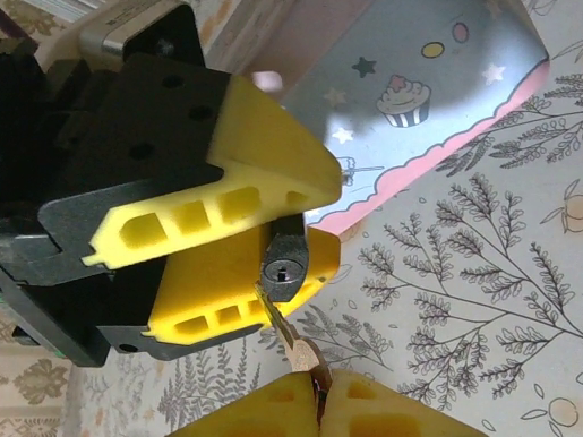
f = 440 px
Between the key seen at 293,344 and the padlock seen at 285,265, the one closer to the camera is the key.
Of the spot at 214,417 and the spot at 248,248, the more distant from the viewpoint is the spot at 248,248.
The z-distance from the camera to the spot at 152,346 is 14 centimetres.
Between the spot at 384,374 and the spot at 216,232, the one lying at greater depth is the spot at 384,374.
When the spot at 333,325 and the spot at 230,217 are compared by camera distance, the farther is the spot at 333,325.
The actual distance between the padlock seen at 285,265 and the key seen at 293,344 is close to 3 centimetres.
